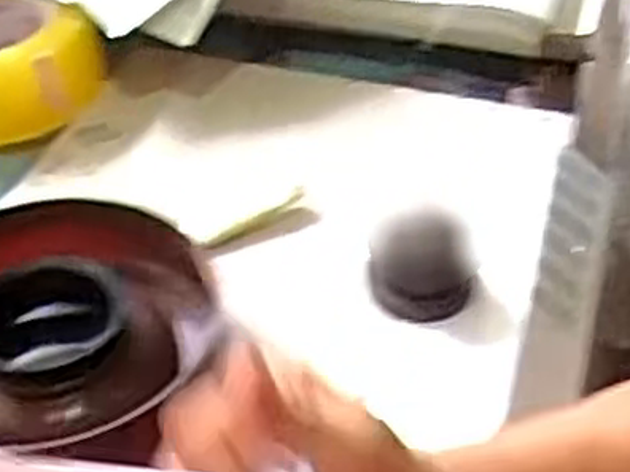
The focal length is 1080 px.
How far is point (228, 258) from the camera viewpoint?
583 mm

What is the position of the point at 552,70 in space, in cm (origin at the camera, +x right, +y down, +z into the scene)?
(15.4, -10.7, 69.6)

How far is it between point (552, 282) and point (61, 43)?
0.315 metres

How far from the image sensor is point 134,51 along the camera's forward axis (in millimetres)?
667

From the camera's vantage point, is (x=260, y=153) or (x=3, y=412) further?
(x=260, y=153)

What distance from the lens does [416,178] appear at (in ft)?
2.277

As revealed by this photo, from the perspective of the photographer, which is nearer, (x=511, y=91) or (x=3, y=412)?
(x=3, y=412)

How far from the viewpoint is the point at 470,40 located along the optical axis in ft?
2.284

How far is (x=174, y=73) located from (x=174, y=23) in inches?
1.59

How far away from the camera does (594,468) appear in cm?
37.2

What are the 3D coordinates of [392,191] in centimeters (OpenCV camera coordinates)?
(5.0, -2.9, 70.0)

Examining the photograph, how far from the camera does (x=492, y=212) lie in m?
0.680

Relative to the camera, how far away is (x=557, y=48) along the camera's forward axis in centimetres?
69.0

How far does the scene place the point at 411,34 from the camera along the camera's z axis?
70.3cm

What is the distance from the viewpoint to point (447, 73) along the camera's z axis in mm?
712

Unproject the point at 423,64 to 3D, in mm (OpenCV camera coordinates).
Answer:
(72, -113, 714)

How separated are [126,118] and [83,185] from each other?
48 mm

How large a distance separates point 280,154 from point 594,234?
199 mm

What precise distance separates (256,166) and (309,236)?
3.84 inches

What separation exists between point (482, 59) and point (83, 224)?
0.298 metres

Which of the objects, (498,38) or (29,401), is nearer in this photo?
(29,401)
